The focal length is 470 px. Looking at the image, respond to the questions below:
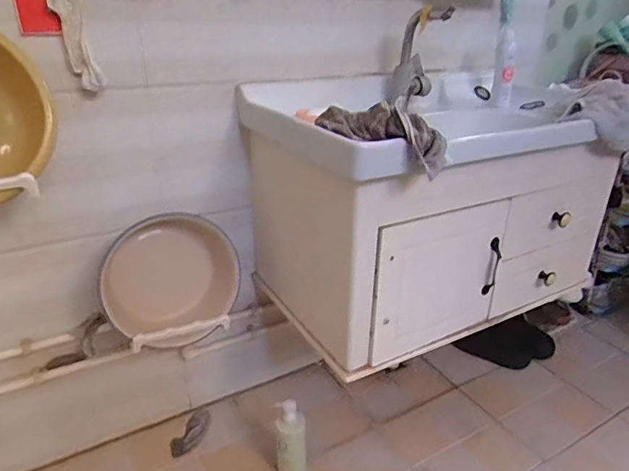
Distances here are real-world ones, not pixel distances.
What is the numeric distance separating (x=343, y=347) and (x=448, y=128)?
70.3 cm

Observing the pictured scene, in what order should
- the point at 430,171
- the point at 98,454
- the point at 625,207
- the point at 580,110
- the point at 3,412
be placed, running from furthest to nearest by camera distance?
1. the point at 625,207
2. the point at 98,454
3. the point at 3,412
4. the point at 580,110
5. the point at 430,171

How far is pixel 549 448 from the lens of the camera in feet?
4.228

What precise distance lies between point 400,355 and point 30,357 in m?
0.805

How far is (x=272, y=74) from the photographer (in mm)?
1081

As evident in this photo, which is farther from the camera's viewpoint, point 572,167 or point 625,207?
point 625,207

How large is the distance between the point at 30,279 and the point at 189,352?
41.6 cm

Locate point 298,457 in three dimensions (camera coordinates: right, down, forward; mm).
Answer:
(-37, 532, 1131)

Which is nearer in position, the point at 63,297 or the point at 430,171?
the point at 430,171

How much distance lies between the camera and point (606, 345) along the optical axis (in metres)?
1.576

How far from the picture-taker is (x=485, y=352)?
1.534m

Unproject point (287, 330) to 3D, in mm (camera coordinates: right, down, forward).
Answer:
(-76, 267, 1329)

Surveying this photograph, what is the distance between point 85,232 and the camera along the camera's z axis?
101.8cm

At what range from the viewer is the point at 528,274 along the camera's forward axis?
4.043 feet

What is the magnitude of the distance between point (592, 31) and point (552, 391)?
1.142 meters

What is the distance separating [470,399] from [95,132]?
121.6 cm

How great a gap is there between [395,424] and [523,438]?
35.2 cm

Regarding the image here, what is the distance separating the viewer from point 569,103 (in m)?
1.086

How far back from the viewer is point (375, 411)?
135.8 cm

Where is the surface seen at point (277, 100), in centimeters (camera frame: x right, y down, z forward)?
(-8.7, -31.7, 110.3)

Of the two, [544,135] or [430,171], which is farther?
[544,135]

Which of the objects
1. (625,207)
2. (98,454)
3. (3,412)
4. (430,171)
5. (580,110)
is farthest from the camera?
(625,207)

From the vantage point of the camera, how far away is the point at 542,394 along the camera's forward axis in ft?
4.688
